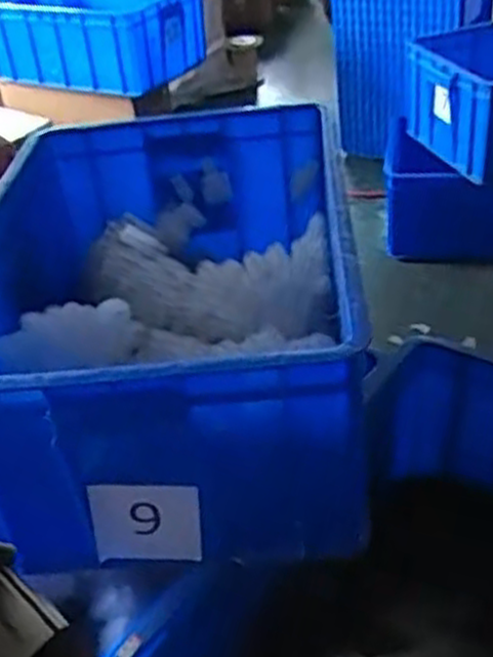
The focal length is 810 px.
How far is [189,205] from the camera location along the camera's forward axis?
1.145 metres

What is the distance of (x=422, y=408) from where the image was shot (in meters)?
1.013

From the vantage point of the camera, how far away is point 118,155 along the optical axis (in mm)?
1152

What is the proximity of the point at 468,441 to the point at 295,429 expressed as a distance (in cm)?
41.1

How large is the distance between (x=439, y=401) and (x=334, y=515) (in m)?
0.341

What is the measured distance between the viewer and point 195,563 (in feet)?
2.537

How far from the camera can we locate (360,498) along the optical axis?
2.367ft

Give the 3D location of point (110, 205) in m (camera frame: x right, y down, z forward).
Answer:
(-0.198, -0.177, 1.178)

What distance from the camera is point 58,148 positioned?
114.3 centimetres

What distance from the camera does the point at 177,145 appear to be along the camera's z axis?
113.4 cm

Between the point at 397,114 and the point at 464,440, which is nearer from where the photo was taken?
the point at 464,440

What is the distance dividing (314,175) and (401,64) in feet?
4.100

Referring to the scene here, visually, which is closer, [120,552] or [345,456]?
[345,456]

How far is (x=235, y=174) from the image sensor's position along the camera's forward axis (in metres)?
1.132

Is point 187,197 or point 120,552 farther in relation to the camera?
point 187,197

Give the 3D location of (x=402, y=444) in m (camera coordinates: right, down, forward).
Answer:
(0.196, 0.147, 1.009)

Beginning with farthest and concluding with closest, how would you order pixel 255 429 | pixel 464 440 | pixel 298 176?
pixel 298 176 > pixel 464 440 > pixel 255 429

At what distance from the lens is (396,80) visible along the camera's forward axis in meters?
2.295

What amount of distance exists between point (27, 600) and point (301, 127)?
2.799 feet

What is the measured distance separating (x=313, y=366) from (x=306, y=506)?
0.541ft

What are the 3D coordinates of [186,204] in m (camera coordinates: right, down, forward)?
(-0.086, -0.174, 1.150)

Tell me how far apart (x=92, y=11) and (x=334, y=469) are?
2.087m

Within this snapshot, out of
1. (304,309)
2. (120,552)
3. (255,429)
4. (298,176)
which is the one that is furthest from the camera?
(298,176)
